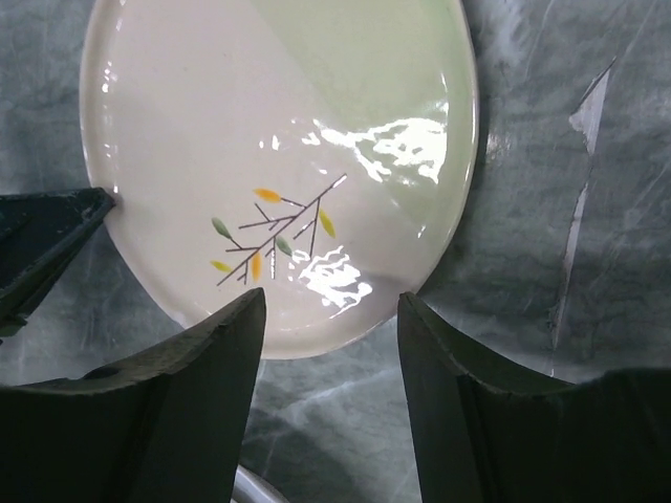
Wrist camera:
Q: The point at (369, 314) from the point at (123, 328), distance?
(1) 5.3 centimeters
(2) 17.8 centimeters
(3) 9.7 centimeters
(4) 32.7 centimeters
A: (2) 17.8 centimeters
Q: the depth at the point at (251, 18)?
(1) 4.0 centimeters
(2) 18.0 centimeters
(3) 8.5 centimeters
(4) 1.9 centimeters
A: (2) 18.0 centimeters
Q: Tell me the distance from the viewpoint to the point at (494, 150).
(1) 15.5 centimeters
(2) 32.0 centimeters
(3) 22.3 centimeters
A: (1) 15.5 centimeters
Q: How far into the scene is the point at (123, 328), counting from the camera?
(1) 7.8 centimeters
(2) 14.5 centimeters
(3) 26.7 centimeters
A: (3) 26.7 centimeters
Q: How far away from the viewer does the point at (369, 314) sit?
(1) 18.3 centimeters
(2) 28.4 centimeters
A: (1) 18.3 centimeters
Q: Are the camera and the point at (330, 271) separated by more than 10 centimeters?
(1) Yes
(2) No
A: (1) Yes
